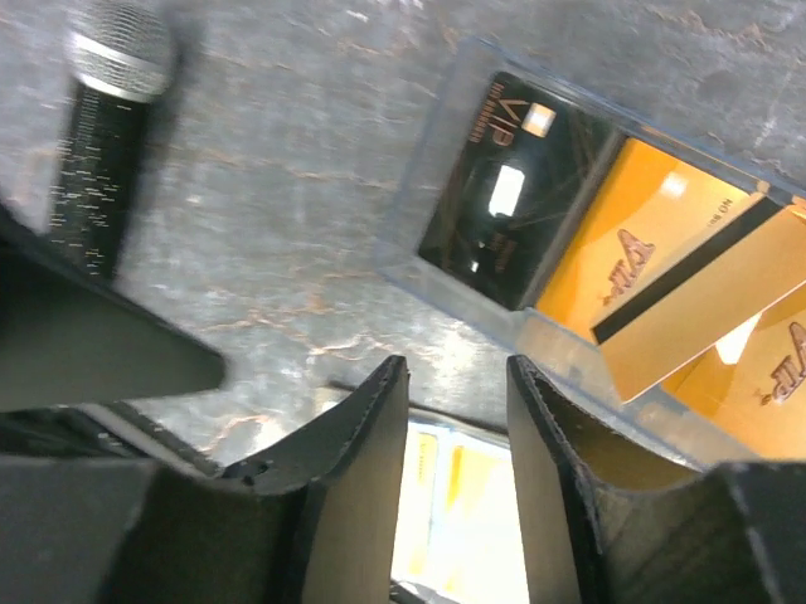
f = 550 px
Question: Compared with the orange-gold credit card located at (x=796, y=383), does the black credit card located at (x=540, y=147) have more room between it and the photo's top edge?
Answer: No.

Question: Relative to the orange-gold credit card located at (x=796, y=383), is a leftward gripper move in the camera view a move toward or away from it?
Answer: Away from.

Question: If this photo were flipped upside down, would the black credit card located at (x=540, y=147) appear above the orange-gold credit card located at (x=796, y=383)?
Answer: No.

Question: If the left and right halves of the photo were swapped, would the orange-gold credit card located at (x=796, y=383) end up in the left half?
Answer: Yes.

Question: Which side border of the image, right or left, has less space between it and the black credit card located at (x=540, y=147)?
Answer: Right.

